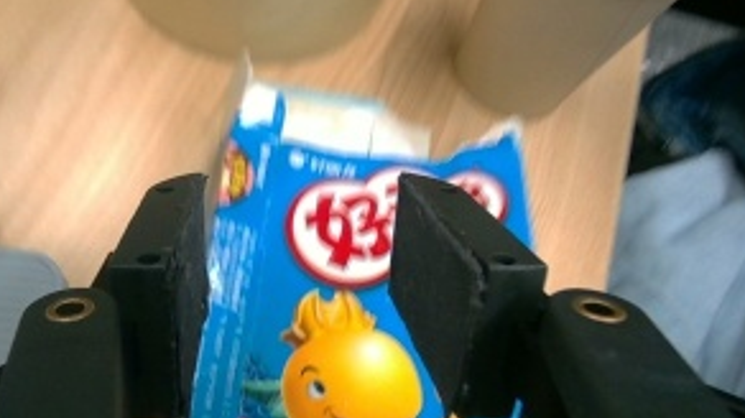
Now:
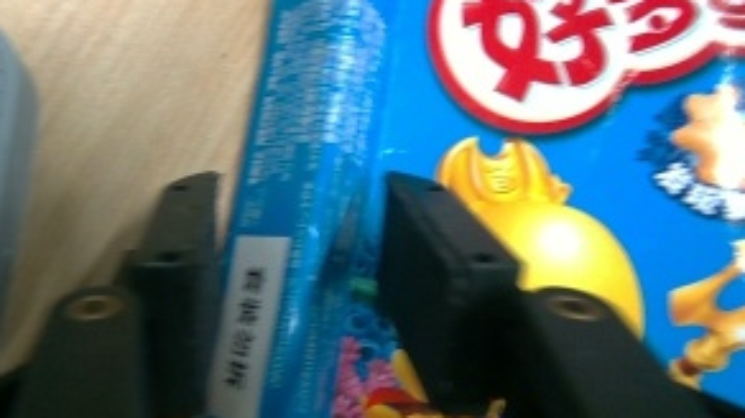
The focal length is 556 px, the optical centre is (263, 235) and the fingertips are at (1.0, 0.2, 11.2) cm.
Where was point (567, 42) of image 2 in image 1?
[368, 233]
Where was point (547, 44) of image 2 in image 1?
[357, 235]
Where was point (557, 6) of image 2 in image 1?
[362, 213]
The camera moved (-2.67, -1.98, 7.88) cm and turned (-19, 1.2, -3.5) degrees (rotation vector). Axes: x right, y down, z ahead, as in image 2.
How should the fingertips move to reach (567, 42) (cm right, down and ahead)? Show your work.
Match in image 1: (368, 233)
Lens distortion: small
With the camera's turn undone = (368, 233) rotated by (19, -1.2, 3.5) degrees = (367, 48)
Shift in x = 367 - 567 = -200 px
Pixels from centre = 367 - 263 = 104 px
Depth = (focal length × move right - pixels from centre × move ahead) / shift = (556 × (-2.67) - 104 × 7.88) / (-200) = (-1484.52 - 819.52) / (-200) = -2304.04 / (-200) = 11.5 cm
Right of the camera = (x - centre x) × depth / focal length = (567 - 263) × 11.5 / 556 = 6.3 cm
Down from the camera = (y - centre y) × depth / focal length = (42 - 235) × 11.5 / 556 = -4.0 cm
From the fingertips = (right, down, depth) - fingertips = (6.3, -4.0, 11.5) - (1.0, 0.2, 11.2) = (5.3, -4.2, 0.3) cm
Would the fingertips close on that exact spot? no
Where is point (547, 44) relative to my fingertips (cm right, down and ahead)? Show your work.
Match in image 1: (357, 235)
Lens distortion: small
With the camera's turn undone = (357, 235) rotated by (19, -1.2, 3.5) degrees = (356, 50)
Shift in x = 356 - 547 = -191 px
Pixels from centre = 356 - 263 = 93 px
Depth = (focal length × move right - pixels from centre × move ahead) / shift = (556 × (-2.67) - 93 × 7.88) / (-191) = (-1484.52 - 732.84) / (-191) = -2217.36 / (-191) = 11.6 cm
Right of the camera = (x - centre x) × depth / focal length = (547 - 263) × 11.6 / 556 = 5.9 cm
Down from the camera = (y - centre y) × depth / focal length = (44 - 235) × 11.6 / 556 = -4.0 cm
From the fingertips = (right, down, depth) - fingertips = (5.9, -4.0, 11.6) - (1.0, 0.2, 11.2) = (4.9, -4.2, 0.4) cm
Would the fingertips close on that exact spot? no
